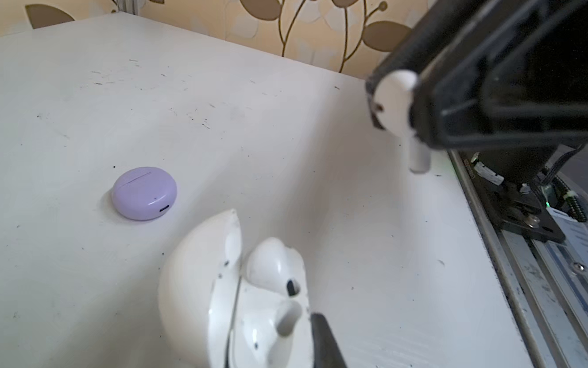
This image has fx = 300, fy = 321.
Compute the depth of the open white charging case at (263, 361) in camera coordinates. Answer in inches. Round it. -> Somewhere near 3 in.
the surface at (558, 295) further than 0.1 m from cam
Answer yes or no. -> Yes
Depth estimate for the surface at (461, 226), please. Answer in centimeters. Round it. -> Somewhere near 32 cm.
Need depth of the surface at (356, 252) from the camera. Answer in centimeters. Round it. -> That's 26 cm.
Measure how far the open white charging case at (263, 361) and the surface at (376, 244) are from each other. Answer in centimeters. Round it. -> About 22 cm apart.
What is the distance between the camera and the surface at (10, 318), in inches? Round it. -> Roughly 6 in from the viewpoint.
